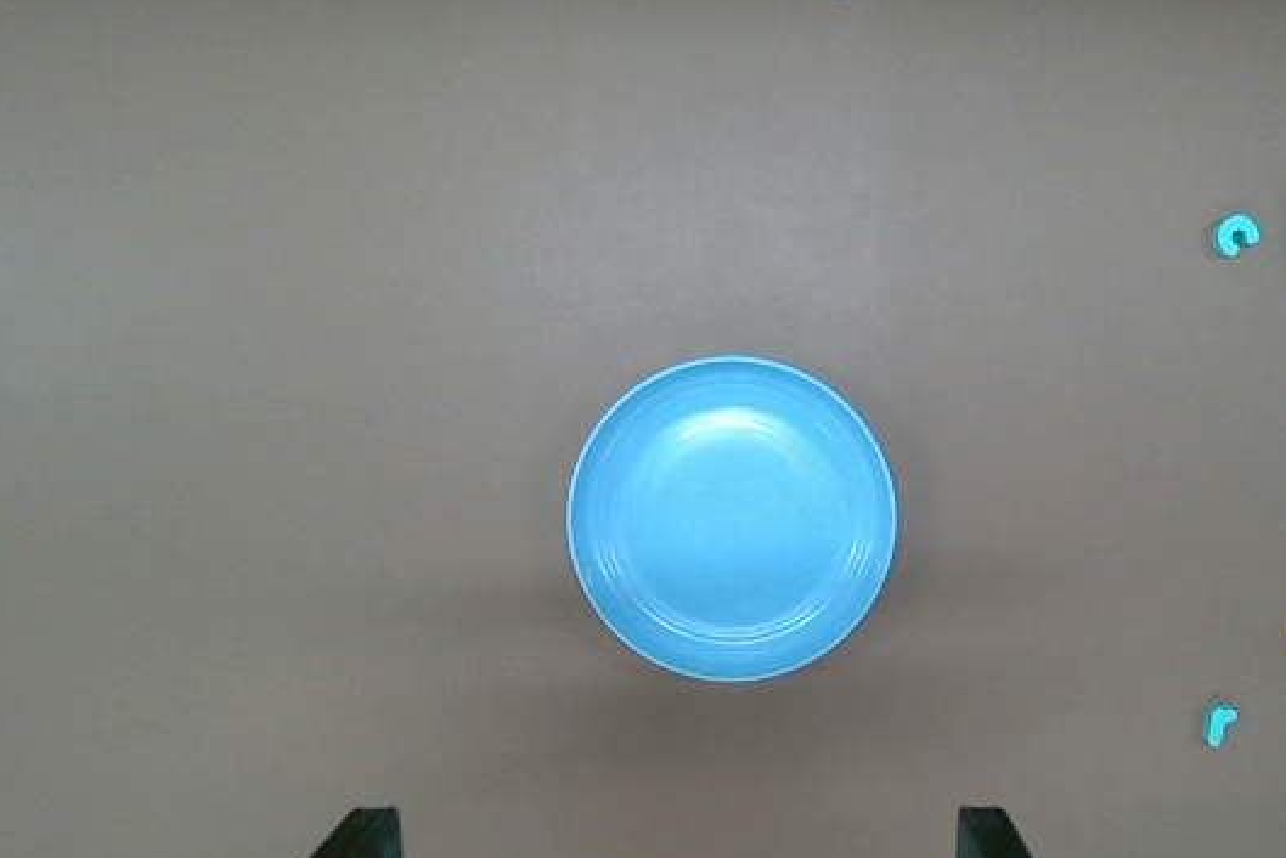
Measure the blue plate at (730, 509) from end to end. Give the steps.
Physical span ≈ 19.7 cm
Opposite edges: (570, 518), (895, 518)
Span in the image = 895 - 570 = 325 px
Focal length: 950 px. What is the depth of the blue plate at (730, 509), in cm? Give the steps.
Depth = focal length * physical span / span in the image = 950 * 19.7 / 325 = 57.6 cm
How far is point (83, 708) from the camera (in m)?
0.60
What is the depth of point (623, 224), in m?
0.57
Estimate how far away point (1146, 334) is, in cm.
58.3
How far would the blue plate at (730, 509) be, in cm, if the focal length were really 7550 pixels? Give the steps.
Depth = focal length * physical span / span in the image = 7550 * 19.7 / 325 = 457.6 cm
